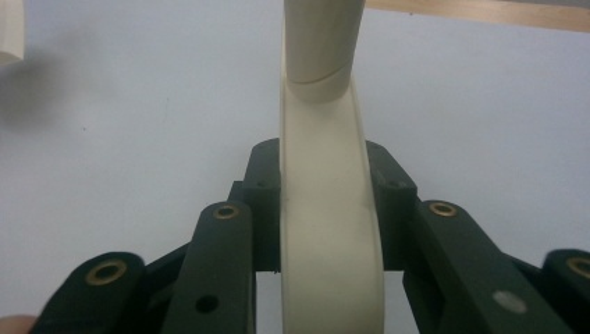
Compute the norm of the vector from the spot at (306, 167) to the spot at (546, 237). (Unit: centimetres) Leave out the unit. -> 17.6
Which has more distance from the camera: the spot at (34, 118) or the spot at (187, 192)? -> spot at (34, 118)
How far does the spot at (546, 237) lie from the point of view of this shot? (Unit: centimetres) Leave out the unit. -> 17.7
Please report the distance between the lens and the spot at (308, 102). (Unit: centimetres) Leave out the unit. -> 9.9
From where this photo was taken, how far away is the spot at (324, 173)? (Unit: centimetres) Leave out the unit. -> 8.5
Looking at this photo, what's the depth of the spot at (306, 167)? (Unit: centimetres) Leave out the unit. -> 8.7
